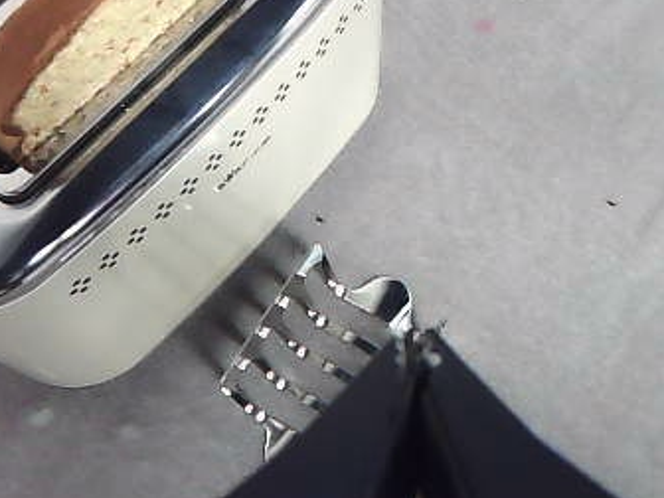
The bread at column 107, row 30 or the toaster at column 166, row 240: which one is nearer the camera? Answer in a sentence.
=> The bread is nearer.
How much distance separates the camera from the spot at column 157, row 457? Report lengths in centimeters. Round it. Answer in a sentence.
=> It's about 47cm away.
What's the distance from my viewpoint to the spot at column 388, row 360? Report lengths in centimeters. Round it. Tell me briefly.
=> Looks like 12cm.
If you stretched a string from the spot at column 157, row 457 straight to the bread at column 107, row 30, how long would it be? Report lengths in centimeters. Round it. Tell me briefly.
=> Estimated: 24cm.
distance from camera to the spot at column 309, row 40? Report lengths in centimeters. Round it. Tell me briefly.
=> Close to 35cm.
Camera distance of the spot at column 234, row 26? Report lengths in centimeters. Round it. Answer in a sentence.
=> It's roughly 33cm from the lens.
